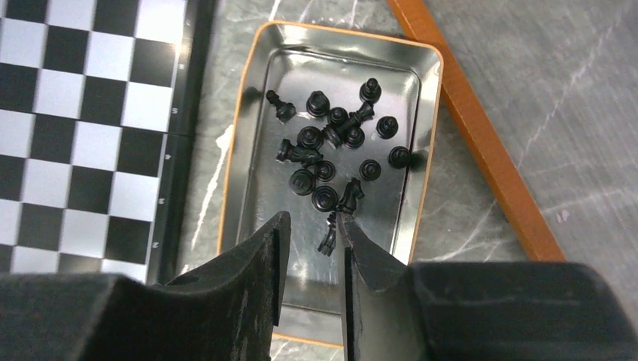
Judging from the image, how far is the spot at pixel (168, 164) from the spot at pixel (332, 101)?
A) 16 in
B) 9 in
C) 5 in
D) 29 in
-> C) 5 in
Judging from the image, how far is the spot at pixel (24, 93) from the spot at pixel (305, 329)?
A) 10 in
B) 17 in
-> A) 10 in
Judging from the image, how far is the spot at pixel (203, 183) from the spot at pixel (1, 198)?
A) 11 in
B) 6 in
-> B) 6 in
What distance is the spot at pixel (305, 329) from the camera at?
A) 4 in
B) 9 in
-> B) 9 in
